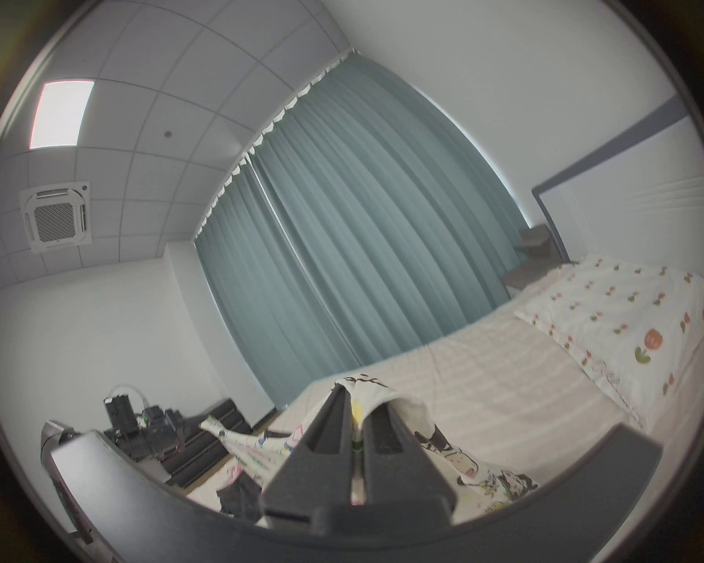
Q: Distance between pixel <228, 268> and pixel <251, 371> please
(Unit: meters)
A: 1.42 m.
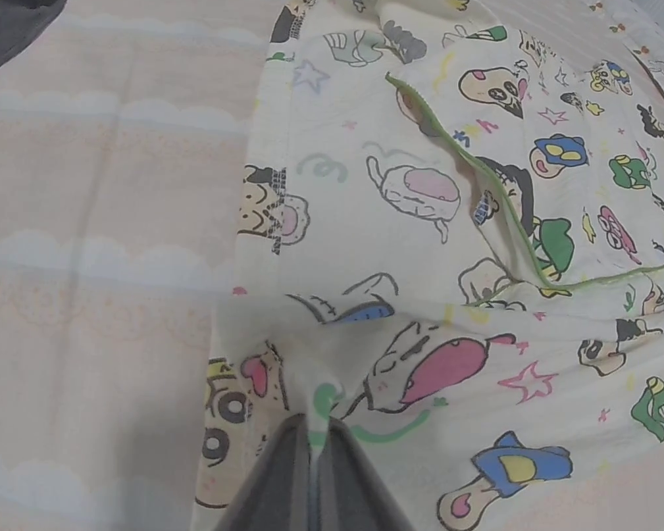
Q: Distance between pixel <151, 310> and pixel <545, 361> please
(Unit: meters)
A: 0.15 m.
